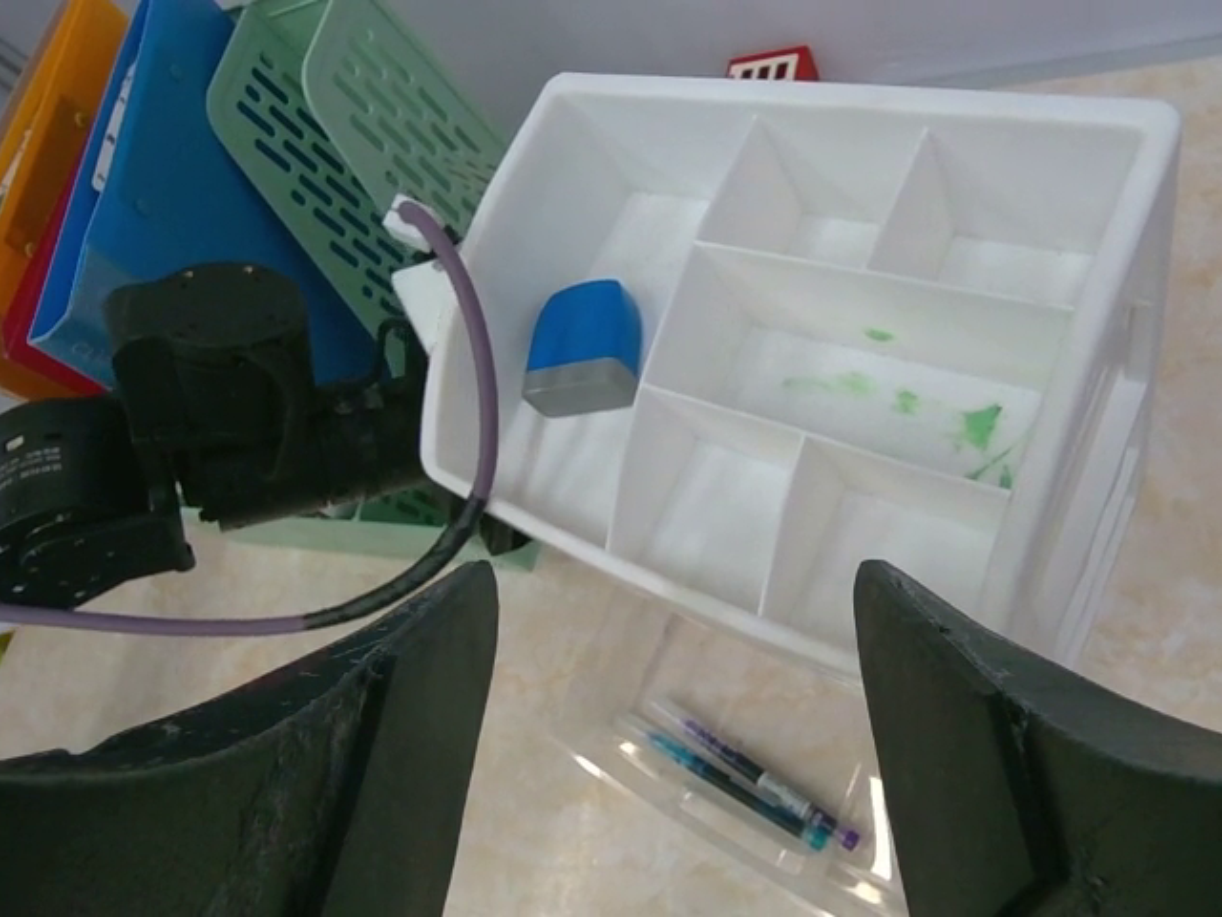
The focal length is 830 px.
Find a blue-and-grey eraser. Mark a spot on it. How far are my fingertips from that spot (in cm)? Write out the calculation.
Where the fingertips would meet: pixel (675, 578), depth ~ 14.9 cm
Blue-and-grey eraser: pixel (581, 377), depth ~ 32.2 cm
Forward = object depth - fingertip depth = 32.2 - 14.9 = 17.3 cm
Right of the fingertips ~ -4.1 cm
Down from the fingertips ~ -5.4 cm
Straight-line distance = sqrt(forward**2 + right**2 + down**2) = sqrt(17.3**2 + (-4.1)**2 + (-5.4)**2) = 18.6 cm
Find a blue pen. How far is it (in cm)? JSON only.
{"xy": [806, 830], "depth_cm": 42.7}
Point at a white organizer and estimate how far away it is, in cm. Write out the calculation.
Location: (884, 247)
Edges: (795, 657), (827, 84)
Size in the image = sqrt((827 - 795)**2 + (657 - 84)**2) = 574 px
Real size ~ 18.3 cm
Distance = focal length * real size / size in the image = 830 * 18.3 / 574 = 26.5 cm
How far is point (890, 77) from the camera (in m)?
0.619
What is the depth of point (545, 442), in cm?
34.2
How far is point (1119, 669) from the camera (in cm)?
40.6
